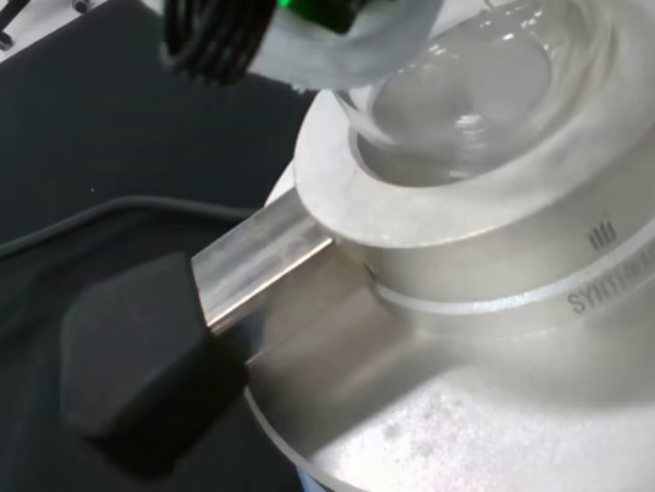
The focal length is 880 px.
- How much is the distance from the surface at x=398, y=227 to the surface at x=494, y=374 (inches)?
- 1.2 inches
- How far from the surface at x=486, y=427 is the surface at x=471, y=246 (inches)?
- 1.2 inches
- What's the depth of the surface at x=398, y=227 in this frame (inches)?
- 5.8 inches
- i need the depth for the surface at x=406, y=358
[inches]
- 6.5 inches
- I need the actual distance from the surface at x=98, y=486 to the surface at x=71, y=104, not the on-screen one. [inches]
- 13.0 inches
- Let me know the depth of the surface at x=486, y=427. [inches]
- 5.8 inches
